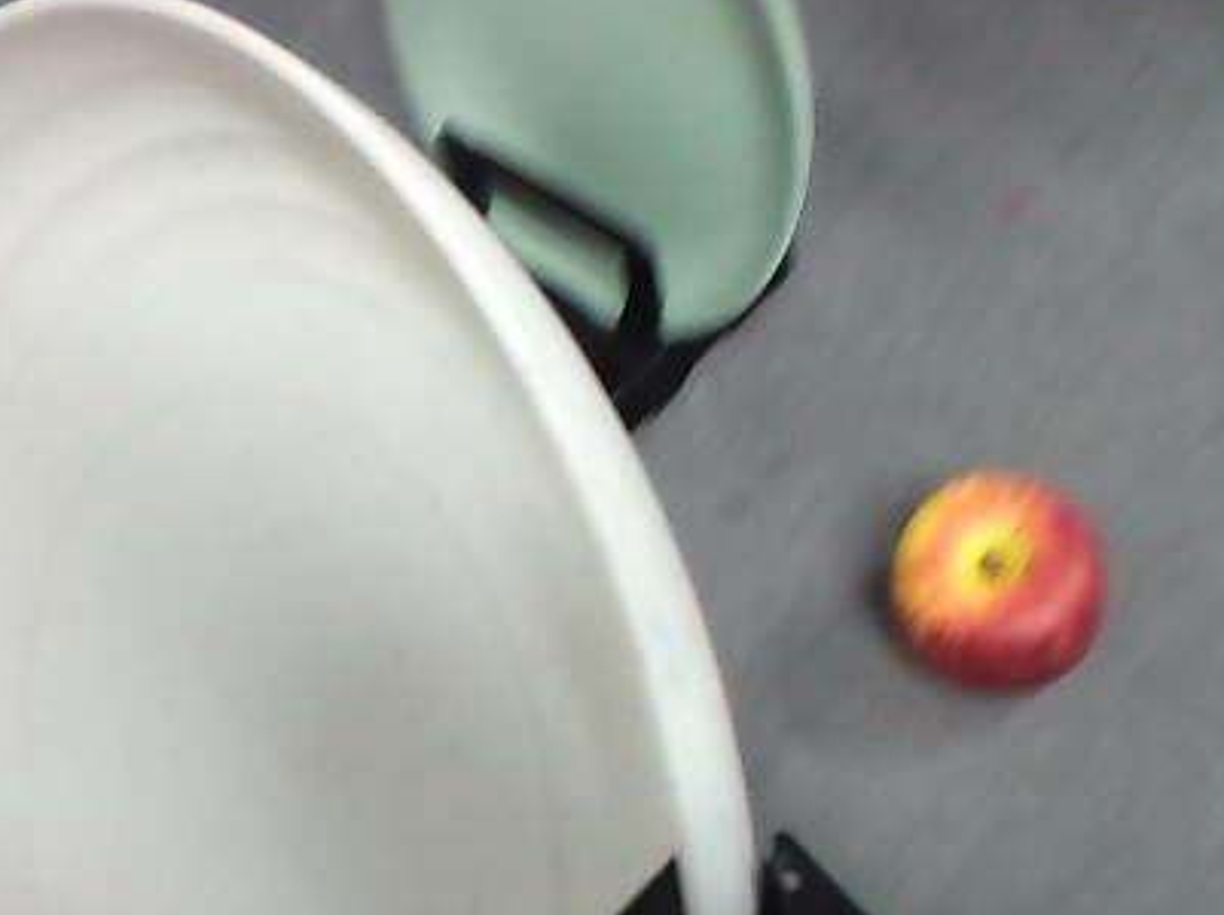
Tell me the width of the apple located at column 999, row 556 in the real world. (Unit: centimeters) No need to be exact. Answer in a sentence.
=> The apple located at column 999, row 556 is roughly 7cm across.
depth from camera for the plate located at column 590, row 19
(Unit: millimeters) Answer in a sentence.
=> Seen from the camera, the plate located at column 590, row 19 lies at a depth of 517mm.
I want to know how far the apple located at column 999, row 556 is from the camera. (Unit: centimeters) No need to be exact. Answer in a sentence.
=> The estimated depth of the apple located at column 999, row 556 from the camera is 48cm.
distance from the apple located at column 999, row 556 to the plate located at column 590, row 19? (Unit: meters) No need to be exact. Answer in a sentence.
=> A straight line from the apple located at column 999, row 556 to the plate located at column 590, row 19 would be 0.25m long.
